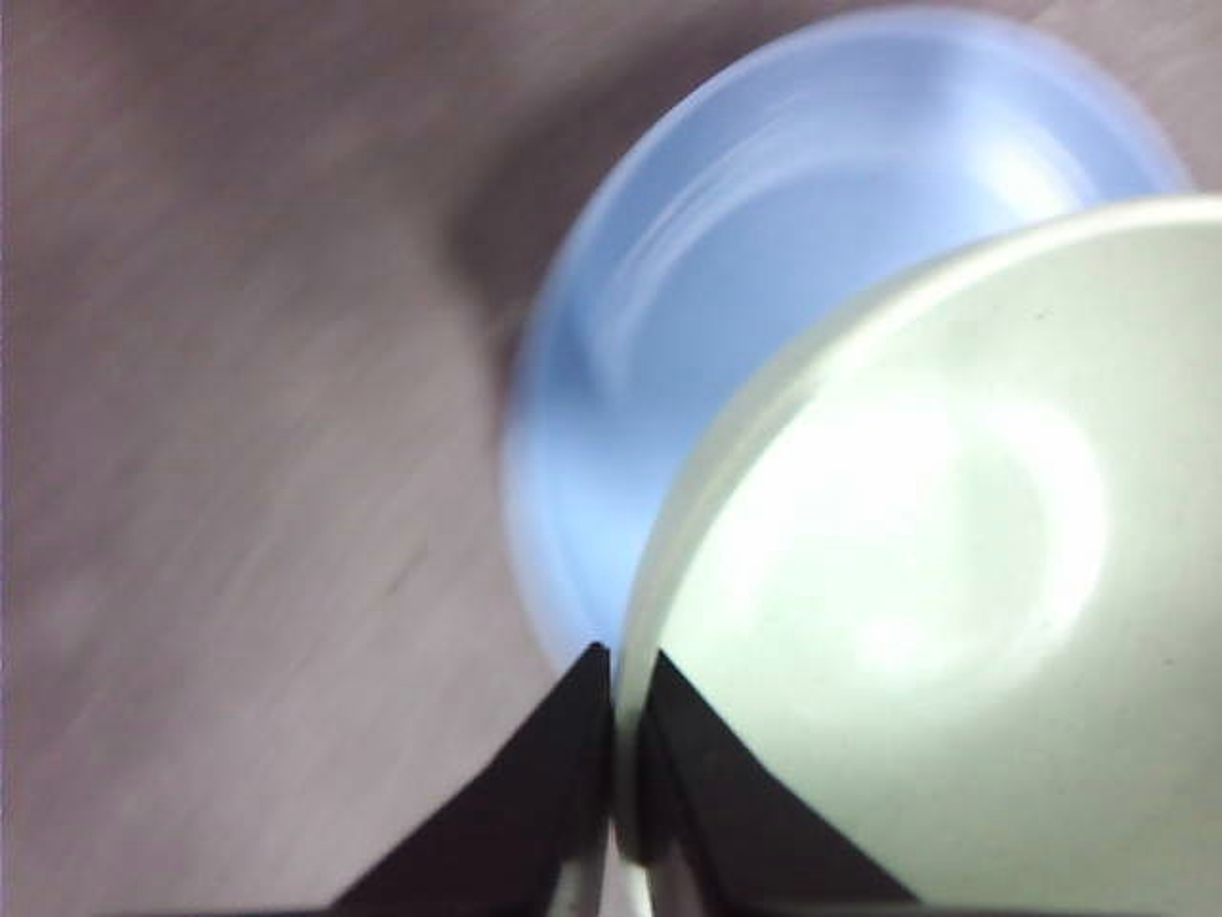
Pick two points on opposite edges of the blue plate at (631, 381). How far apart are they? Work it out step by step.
Actual span ≈ 20.2 cm
Edge pixels: (504, 490), (1061, 44)
Apparent span = √((1061 − 504)² + (490 − 44)²) = 714 px
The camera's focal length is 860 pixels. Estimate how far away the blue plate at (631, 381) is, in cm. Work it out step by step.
Depth = focal length × actual span ÷ apparent span = 860 × 20.2 ÷ 714 = 24.3 cm
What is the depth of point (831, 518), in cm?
14.8
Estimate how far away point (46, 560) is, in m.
0.211
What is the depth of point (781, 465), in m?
0.143
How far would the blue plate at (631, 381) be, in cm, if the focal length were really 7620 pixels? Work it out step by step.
Depth = focal length × actual span ÷ apparent span = 7620 × 20.2 ÷ 714 = 215.6 cm
